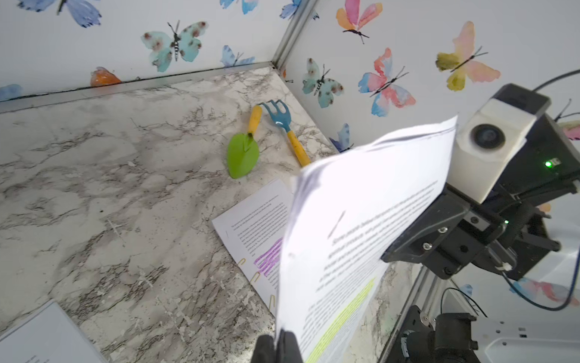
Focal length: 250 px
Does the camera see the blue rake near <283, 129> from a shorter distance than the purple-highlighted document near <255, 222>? no
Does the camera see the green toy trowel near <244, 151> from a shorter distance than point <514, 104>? no
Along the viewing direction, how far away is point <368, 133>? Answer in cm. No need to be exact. 78 cm
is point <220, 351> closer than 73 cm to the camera yes
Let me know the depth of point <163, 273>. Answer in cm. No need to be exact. 36 cm
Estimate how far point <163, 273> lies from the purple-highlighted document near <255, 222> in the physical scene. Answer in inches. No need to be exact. 8 in
